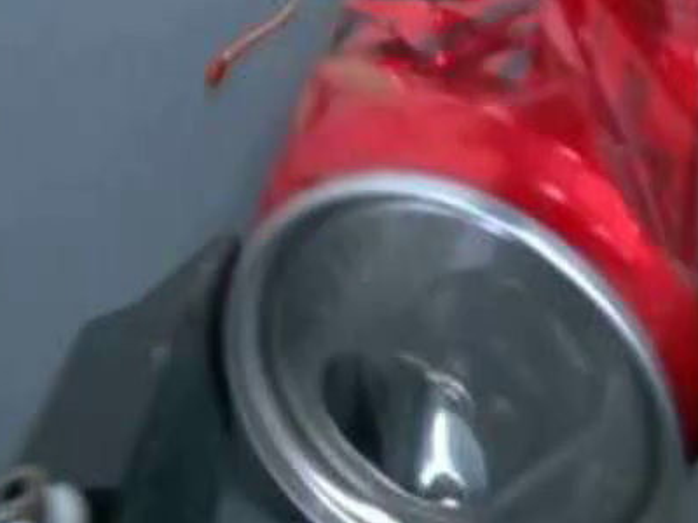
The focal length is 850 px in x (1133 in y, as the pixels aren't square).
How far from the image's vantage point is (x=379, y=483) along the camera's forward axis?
11.3 cm

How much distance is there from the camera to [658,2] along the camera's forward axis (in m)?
0.119

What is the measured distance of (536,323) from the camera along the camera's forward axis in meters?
0.096

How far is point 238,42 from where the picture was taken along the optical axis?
0.189m

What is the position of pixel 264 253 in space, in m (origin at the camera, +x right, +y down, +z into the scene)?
(-0.010, -0.001, 0.103)

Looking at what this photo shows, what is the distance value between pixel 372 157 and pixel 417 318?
0.016m

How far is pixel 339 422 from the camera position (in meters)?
0.113

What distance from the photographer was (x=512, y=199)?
9.2 cm

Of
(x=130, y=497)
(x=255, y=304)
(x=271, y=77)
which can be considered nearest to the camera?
(x=130, y=497)

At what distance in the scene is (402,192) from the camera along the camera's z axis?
0.313 feet

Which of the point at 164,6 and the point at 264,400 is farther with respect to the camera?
the point at 164,6

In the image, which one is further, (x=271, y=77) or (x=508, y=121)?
(x=271, y=77)

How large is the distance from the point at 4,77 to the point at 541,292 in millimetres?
135

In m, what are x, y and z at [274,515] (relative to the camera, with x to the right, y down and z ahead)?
(-0.011, 0.029, 0.131)

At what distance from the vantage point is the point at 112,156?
172 mm

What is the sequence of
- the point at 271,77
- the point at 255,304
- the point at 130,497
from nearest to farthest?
the point at 130,497 → the point at 255,304 → the point at 271,77

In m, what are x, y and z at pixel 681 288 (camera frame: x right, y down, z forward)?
(0.039, 0.002, 0.099)

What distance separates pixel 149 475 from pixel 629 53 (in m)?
0.072

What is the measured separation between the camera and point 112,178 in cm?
16.9

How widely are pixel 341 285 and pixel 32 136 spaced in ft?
0.317

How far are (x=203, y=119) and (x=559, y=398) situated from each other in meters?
0.100

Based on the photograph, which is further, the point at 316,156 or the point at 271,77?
the point at 271,77
